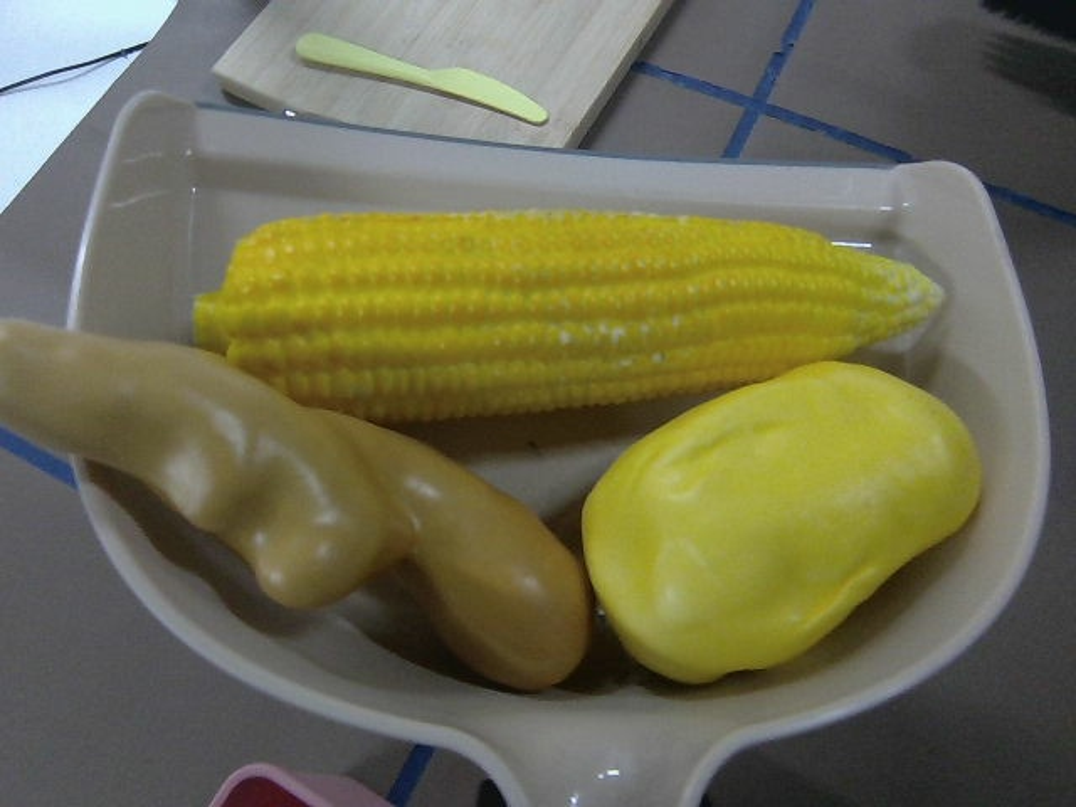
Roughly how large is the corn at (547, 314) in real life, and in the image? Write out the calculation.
True span ≈ 18.6 cm
Edge pixels: (195, 320), (933, 308)
Span in the image = √((933 - 195)² + (320 - 308)²) = 738 px
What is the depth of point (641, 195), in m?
0.232
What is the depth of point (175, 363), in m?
0.145
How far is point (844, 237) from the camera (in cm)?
23.7
